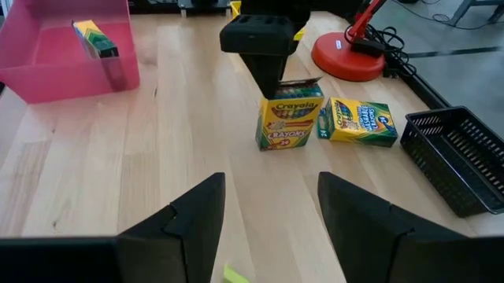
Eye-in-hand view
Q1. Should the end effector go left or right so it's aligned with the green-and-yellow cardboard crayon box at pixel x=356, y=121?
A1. right

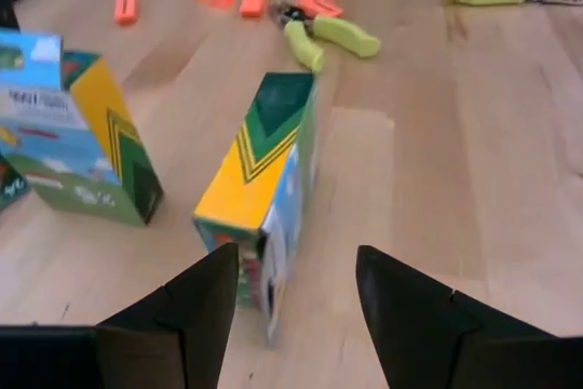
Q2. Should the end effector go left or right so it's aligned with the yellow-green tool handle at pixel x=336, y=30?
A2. right

